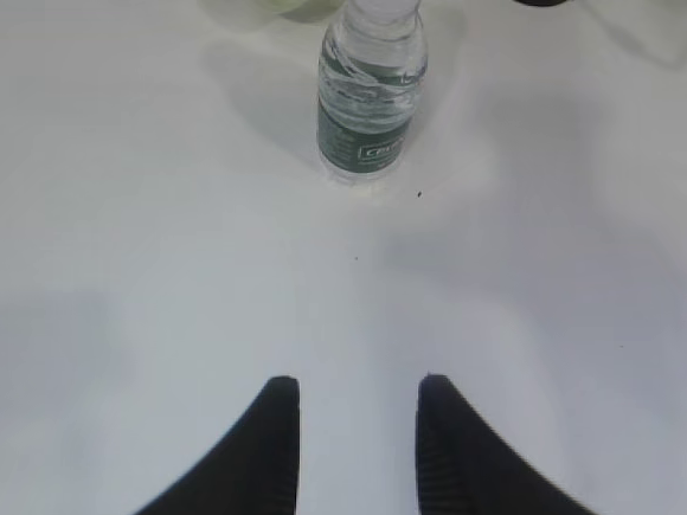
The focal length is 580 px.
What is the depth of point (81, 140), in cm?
41.2
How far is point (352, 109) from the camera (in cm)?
32.2
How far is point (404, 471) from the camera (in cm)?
36.3
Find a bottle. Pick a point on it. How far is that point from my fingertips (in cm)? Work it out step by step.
Where the fingertips would meet: pixel (359, 418), depth ≈ 12.0 cm
Bottle: pixel (372, 96), depth ≈ 31.1 cm
Forward = object depth - fingertip depth = 31.1 - 12.0 = 19.1 cm
Right of the fingertips ≈ 1.1 cm
Down from the fingertips ≈ -12.1 cm
Distance = √(forward² + right² + down²) = √(19.1² + 1.1² + (-12.1)²) = 22.6 cm
